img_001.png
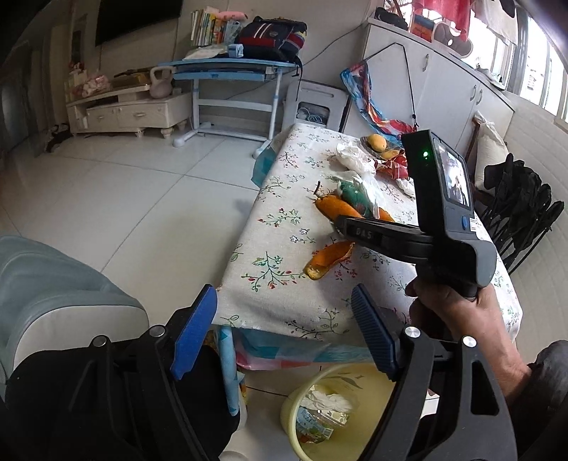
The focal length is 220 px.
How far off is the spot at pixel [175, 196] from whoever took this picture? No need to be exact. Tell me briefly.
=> The spot at pixel [175, 196] sits about 919 millimetres away.
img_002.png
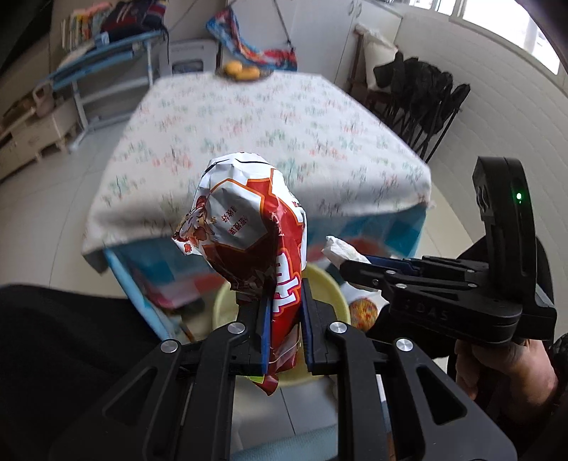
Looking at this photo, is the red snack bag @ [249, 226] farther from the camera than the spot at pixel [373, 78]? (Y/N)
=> N.
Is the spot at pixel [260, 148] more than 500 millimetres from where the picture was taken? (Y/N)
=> N.
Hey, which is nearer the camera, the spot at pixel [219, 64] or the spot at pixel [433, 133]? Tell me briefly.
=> That's the spot at pixel [433, 133].
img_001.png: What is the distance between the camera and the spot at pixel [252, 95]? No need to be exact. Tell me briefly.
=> Its depth is about 1317 millimetres.
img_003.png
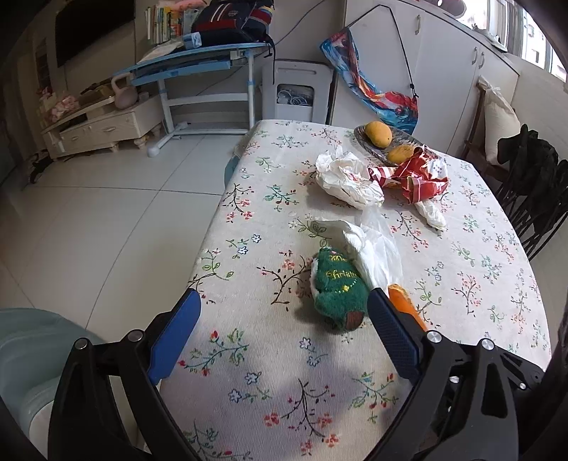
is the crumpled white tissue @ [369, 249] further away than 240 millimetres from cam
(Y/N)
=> N.
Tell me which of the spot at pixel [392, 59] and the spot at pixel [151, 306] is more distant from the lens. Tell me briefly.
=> The spot at pixel [392, 59] sits farther back.
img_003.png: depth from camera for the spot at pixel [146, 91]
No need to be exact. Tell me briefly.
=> Maybe 1057 millimetres.
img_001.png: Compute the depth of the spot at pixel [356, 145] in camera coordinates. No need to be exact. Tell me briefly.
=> The depth is 491 millimetres.
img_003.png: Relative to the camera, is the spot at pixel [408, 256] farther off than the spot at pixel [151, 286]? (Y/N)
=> N.
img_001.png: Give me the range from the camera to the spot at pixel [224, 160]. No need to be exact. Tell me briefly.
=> About 1187 millimetres.
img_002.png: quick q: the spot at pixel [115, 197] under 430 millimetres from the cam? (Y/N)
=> Y.
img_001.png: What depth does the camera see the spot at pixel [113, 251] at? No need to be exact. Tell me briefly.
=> 648 millimetres, roughly.
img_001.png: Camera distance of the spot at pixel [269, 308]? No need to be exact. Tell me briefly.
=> About 187 millimetres from the camera.
